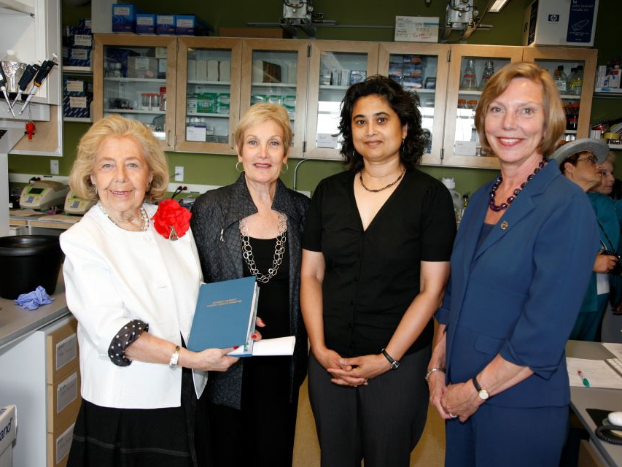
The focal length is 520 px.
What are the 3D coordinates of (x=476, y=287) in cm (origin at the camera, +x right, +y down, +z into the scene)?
(42, 14, 131)

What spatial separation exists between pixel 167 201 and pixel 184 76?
2.52m

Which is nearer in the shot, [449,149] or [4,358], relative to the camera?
[4,358]

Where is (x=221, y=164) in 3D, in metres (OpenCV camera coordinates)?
(-0.77, -0.59, 4.43)

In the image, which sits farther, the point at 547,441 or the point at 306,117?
the point at 306,117

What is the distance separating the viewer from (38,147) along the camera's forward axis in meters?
2.53

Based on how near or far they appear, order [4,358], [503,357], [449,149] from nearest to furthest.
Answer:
[503,357] → [4,358] → [449,149]

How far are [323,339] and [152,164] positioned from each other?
77 cm

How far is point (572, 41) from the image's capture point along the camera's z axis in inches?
139

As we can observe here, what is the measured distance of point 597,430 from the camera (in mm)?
1345

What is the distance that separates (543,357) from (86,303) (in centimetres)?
117

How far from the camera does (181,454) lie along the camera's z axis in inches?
60.9

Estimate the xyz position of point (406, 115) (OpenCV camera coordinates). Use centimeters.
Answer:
(30, -37, 162)

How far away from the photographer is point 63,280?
223 centimetres

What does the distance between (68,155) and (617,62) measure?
177 inches

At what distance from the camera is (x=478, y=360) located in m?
1.34

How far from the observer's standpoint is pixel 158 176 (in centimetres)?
168

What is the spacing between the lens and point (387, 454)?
1.57 meters

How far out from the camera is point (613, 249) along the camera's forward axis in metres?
2.74

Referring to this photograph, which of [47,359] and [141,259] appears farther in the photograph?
[47,359]

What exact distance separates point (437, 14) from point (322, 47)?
100 cm

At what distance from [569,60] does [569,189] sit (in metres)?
2.92

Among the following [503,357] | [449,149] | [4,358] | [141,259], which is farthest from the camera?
[449,149]
